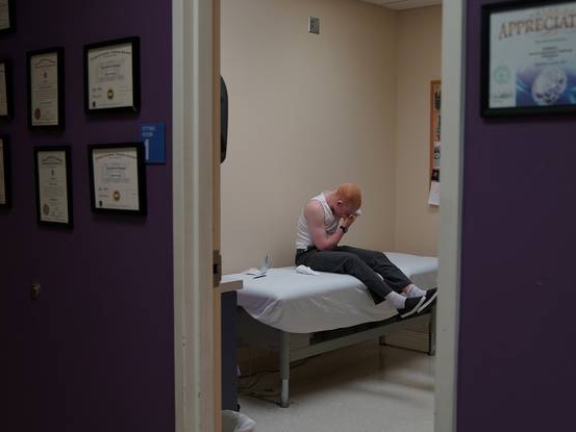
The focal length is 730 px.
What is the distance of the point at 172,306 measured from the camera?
7.18 ft

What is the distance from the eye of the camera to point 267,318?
403cm

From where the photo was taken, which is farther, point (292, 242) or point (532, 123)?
point (292, 242)

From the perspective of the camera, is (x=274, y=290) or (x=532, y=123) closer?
(x=532, y=123)

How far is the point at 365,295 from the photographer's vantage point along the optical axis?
14.7 ft

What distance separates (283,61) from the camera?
4.93 meters

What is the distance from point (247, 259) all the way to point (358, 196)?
840mm

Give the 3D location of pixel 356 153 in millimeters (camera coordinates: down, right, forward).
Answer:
(-481, 529, 5630)

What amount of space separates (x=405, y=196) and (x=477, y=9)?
453 centimetres

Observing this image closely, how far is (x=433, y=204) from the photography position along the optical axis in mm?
5778

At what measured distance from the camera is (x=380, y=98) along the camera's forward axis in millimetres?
5842

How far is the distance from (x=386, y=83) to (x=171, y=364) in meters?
4.15

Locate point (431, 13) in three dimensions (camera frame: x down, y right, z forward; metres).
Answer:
(-1.59, 1.13, 5.73)

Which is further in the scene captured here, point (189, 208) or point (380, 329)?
point (380, 329)

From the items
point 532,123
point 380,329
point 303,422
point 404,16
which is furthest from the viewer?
point 404,16

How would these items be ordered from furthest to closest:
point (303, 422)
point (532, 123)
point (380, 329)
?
point (380, 329), point (303, 422), point (532, 123)

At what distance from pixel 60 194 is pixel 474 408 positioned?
1.63 metres

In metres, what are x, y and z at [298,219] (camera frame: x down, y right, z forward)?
(0.02, 0.07, 5.12)

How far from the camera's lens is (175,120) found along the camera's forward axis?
2.13 meters

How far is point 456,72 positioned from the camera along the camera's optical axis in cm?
151

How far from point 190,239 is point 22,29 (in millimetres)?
1172

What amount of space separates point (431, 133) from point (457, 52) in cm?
434

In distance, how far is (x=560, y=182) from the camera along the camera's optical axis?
4.61 ft
